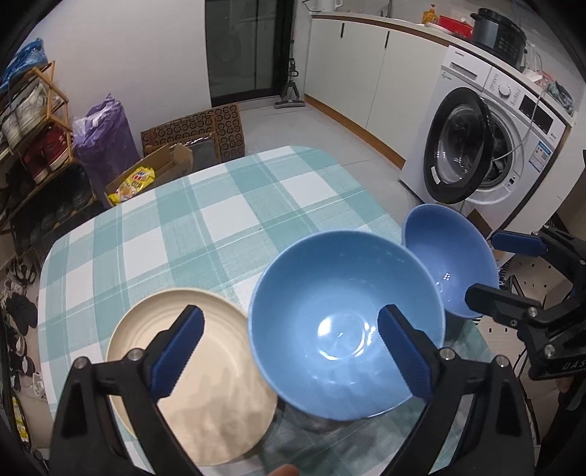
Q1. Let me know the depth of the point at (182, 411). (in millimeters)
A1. 176

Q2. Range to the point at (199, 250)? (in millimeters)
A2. 307

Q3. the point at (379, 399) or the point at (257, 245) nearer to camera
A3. point at (379, 399)

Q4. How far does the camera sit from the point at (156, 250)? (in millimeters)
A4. 300

